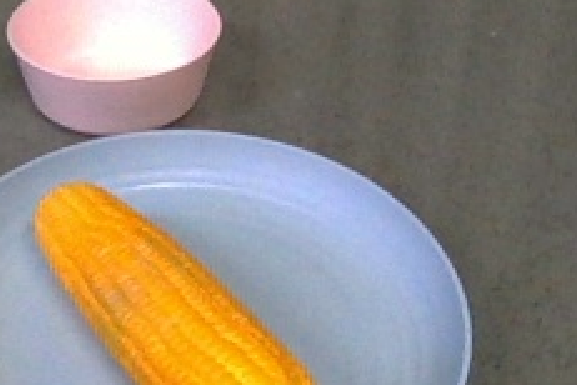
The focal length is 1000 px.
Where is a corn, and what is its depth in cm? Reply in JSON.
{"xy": [206, 361], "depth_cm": 35.2}
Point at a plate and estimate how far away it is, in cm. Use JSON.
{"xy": [343, 273], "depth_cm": 44.6}
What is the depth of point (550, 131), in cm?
56.0
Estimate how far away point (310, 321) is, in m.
0.42
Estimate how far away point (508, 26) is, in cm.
66.6
